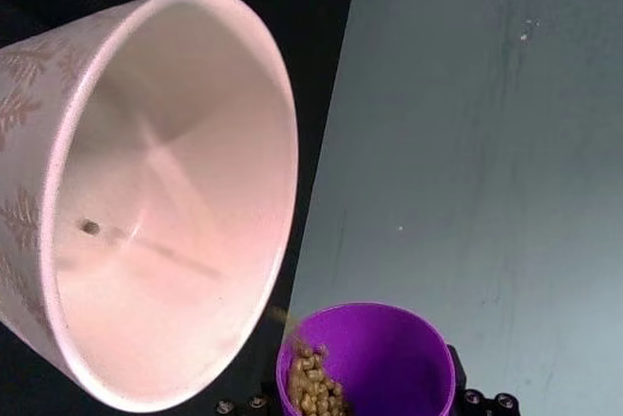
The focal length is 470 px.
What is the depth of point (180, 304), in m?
0.194
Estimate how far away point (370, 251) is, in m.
0.724
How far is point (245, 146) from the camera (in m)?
0.211
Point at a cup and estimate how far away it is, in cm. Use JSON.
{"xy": [121, 142], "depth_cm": 20.4}
